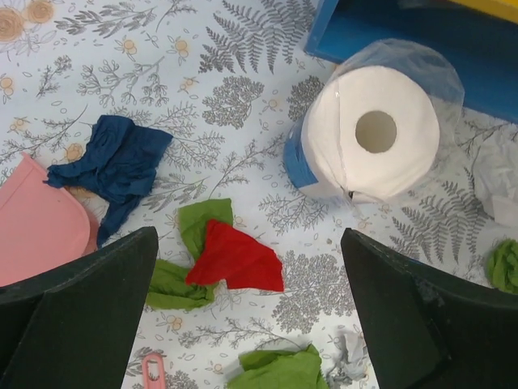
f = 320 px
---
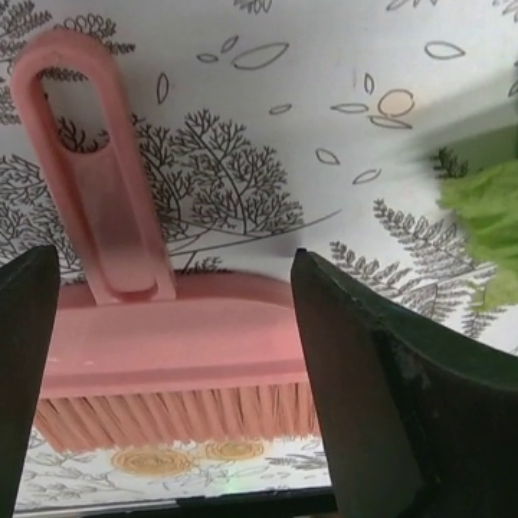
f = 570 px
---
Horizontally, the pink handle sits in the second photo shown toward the left.
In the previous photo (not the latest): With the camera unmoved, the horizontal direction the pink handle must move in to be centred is right.
